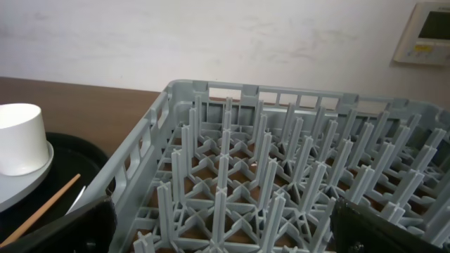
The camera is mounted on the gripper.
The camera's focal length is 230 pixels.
> To move the view from the cream cup @ (21, 137) over to the pegs @ (267, 176), should the camera pan left or right?
[A] left
[B] right
[B] right
> Suppose the cream cup @ (21, 137) is dragged straight away from the pegs @ (267, 176). Which way does it move in the camera's view, left or right?
[A] right
[B] left
[B] left
> Which side of the photo, bottom or top, should a crop start from so that the cream cup @ (21, 137) disappears before the pegs @ (267, 176)?
[A] bottom
[B] top
[B] top
